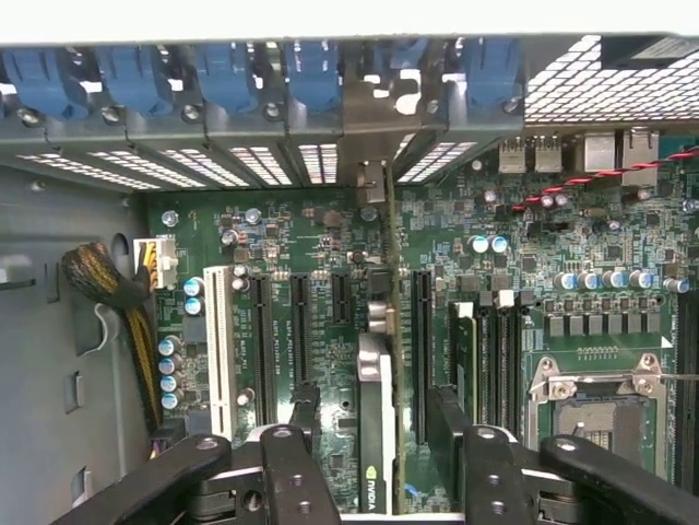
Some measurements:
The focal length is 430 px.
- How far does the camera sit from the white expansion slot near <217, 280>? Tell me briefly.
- 0.205 meters, roughly.
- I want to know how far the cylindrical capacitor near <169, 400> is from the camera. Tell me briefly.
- Close to 0.214 meters.
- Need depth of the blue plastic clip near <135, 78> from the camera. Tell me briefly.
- Maybe 0.094 meters.
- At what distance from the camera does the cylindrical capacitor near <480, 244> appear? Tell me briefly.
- 0.215 meters or so.
